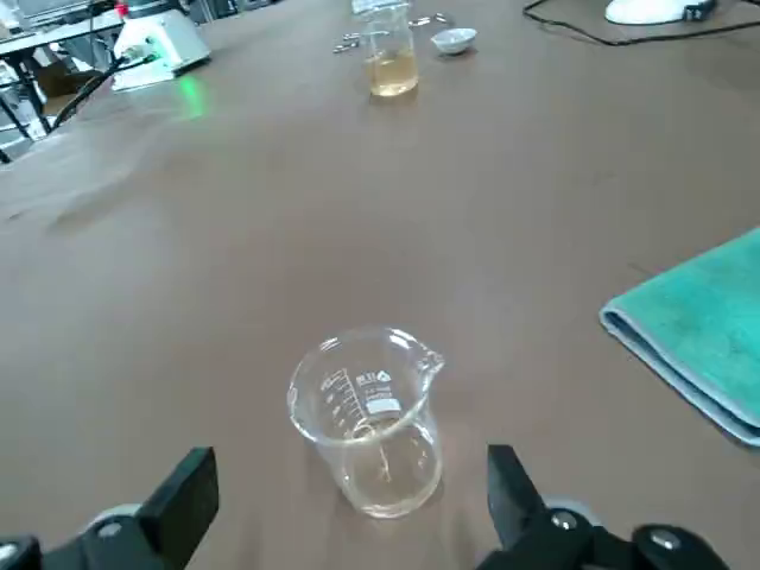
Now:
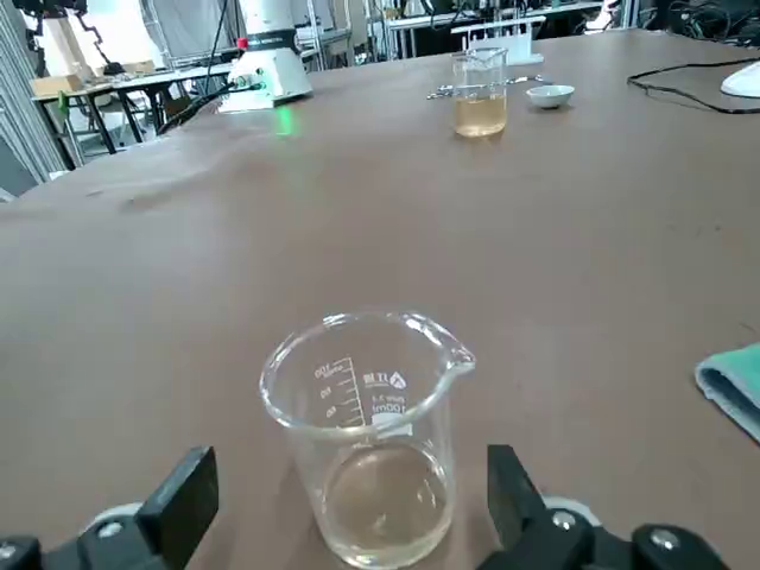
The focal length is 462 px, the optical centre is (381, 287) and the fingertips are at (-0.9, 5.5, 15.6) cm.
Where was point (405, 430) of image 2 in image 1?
[393, 407]
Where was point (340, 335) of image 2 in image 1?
[335, 354]
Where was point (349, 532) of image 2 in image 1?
[371, 497]
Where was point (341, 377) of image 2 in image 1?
[339, 383]
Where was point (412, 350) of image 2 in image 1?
[391, 355]
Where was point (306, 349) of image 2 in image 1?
[312, 373]
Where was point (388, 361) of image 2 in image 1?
[374, 365]
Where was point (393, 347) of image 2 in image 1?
[376, 354]
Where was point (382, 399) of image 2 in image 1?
[373, 391]
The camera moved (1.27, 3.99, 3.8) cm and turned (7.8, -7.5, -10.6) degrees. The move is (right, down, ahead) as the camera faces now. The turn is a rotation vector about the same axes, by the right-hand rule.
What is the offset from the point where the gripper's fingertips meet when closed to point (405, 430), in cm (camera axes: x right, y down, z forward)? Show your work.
Same point in image 1: (393, 407)
Lens distortion: small
Corrected for the turn = (393, 407) rotated by (-7.8, 7.5, 10.6) degrees = (426, 484)
Shift in y = 484 - 430 = 54 px
Pixels from centre = 484 - 287 = 197 px
Depth = (focal length * move down - pixels from centre * move ahead) / shift = (462 * 3.99 - 197 * 3.8) / 54 = (1843.38 - 748.6) / 54 = 1094.78 / 54 = 20.3 cm
Right of the camera = (x - centre x) * depth / focal length = (405 - 381) * 20.3 / 462 = 1.1 cm
Down from the camera = (y - centre y) * depth / focal length = (430 - 287) * 20.3 / 462 = 6.3 cm
Offset = (right, down, depth) - fingertips = (1.1, 6.3, 20.3) - (-0.9, 5.5, 15.6) = (2.0, 0.8, 4.7) cm
Between the fingers? no
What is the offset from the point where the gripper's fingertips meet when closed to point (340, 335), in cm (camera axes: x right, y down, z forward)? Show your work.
Same point in image 1: (335, 354)
Lens distortion: small
Corrected for the turn = (335, 354) rotated by (-7.8, 7.5, 10.6) degrees = (377, 415)
Shift in y = 415 - 335 = 80 px
Pixels from centre = 415 - 287 = 128 px
Depth = (focal length * move down - pixels from centre * move ahead) / shift = (462 * 3.99 - 128 * 3.8) / 80 = (1843.38 - 486.4) / 80 = 1356.98 / 80 = 17.0 cm
Right of the camera = (x - centre x) * depth / focal length = (340 - 381) * 17.0 / 462 = -1.5 cm
Down from the camera = (y - centre y) * depth / focal length = (335 - 287) * 17.0 / 462 = 1.8 cm
Offset = (right, down, depth) - fingertips = (-1.5, 1.8, 17.0) - (-0.9, 5.5, 15.6) = (-0.6, -3.7, 1.4) cm
Between the fingers? no
